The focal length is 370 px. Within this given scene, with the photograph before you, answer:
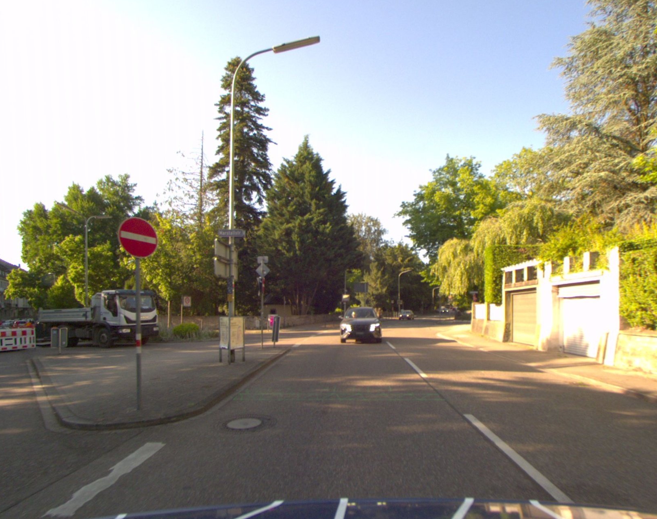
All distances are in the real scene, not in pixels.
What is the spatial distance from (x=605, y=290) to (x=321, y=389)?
8.50m

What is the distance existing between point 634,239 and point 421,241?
1118 inches

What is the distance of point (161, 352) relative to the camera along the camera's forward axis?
14825mm

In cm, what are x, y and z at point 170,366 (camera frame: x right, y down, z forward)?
(-456, 312, 1059)

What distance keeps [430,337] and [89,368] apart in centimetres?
1717

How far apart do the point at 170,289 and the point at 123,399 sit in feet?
90.3

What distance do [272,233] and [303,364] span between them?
2627cm

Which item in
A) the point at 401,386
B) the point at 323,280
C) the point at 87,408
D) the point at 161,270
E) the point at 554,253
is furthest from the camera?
the point at 323,280

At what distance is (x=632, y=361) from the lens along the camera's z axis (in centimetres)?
868

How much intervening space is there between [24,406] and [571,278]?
573 inches

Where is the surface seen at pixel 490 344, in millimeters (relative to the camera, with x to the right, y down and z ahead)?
(7657, 4022, 16738)

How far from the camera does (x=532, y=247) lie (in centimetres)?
1882

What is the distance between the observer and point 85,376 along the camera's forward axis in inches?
383

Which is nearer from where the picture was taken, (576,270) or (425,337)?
(576,270)

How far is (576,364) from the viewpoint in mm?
10765

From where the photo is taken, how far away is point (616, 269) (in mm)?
9671

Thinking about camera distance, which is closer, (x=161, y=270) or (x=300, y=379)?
(x=300, y=379)

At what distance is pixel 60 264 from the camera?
56655 millimetres

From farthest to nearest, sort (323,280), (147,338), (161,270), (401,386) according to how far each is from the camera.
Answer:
(323,280) > (161,270) > (147,338) > (401,386)

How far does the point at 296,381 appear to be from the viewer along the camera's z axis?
27.2 feet

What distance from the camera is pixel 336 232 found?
34.4m

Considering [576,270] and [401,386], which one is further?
[576,270]

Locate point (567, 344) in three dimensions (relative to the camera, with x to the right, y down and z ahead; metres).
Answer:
(8.34, 2.95, 12.21)
